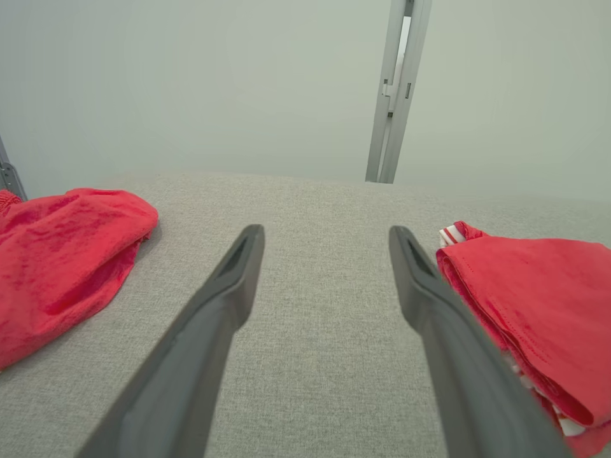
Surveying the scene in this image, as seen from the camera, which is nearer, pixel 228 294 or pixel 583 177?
pixel 228 294

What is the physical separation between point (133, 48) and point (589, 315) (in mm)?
923

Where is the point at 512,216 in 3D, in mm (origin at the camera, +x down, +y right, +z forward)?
(-18, 294, 429)

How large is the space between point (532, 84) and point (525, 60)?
0.208ft

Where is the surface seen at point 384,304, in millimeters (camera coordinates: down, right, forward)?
(67, 70, 275)

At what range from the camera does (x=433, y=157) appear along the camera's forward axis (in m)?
0.805

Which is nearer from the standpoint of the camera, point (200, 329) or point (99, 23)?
point (200, 329)

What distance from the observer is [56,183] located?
0.893 m

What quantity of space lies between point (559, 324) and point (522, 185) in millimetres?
770

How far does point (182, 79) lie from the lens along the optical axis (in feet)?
2.427

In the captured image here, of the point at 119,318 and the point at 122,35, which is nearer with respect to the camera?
the point at 119,318

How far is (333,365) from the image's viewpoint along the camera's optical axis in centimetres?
23.0

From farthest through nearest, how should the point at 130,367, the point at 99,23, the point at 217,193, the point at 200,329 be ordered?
the point at 99,23, the point at 217,193, the point at 130,367, the point at 200,329

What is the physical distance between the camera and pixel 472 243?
11.57 inches

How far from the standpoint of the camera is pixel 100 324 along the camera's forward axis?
25.0 cm

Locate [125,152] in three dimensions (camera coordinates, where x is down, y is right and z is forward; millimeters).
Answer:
(-207, -484, 840)

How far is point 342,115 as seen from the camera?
0.771 meters

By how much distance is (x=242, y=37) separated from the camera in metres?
0.690

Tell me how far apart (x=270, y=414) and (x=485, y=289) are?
0.192 meters

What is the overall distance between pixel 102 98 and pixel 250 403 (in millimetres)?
853

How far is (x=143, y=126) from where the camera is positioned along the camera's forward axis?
0.802 m

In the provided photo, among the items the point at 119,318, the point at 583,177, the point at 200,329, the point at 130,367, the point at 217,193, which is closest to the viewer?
the point at 200,329

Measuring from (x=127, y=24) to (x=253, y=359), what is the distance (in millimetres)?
804
